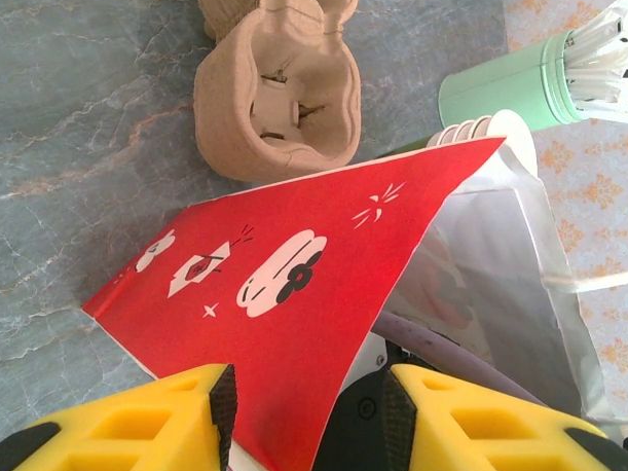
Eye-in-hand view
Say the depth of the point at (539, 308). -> 14.8 cm
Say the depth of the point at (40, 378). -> 26.1 cm
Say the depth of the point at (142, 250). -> 29.5 cm
